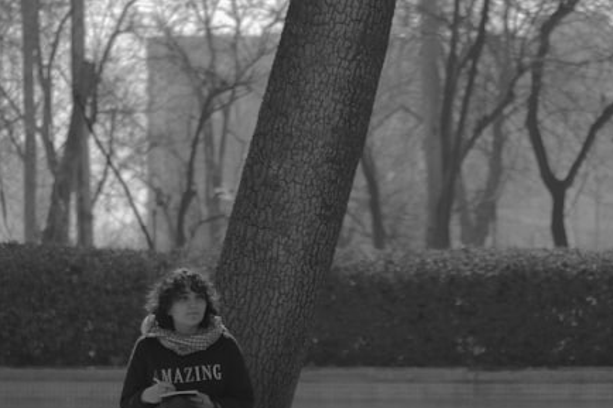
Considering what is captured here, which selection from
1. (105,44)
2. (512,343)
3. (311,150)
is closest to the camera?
(311,150)

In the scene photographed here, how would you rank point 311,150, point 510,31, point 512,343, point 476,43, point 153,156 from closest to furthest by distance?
point 311,150 < point 512,343 < point 476,43 < point 510,31 < point 153,156

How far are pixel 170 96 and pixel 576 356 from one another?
4138cm

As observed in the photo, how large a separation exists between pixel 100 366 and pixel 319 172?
744 cm

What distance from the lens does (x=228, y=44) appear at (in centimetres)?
4877

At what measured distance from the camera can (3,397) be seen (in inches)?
628

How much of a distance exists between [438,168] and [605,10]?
5.36 m

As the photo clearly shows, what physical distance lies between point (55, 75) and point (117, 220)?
33210 millimetres

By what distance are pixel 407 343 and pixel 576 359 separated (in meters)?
1.61

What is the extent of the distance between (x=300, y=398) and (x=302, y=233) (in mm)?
5995

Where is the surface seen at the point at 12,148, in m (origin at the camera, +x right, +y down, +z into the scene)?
(-9.76, -1.83, 58.93)

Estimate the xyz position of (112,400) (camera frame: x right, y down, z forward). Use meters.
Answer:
(-1.72, 1.75, 15.72)

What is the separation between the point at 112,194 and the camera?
6070 centimetres

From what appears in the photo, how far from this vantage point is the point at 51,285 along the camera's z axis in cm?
1697

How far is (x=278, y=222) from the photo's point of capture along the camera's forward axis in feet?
32.4

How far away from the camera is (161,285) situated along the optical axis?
9070mm

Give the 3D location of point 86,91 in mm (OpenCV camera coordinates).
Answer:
(-4388, -2264, 35425)

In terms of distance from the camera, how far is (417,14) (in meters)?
33.1

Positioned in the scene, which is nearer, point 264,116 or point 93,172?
point 264,116

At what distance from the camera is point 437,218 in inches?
1183

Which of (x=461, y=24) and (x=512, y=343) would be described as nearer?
(x=512, y=343)

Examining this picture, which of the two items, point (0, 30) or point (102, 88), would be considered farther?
point (102, 88)

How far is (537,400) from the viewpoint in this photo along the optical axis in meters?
15.6
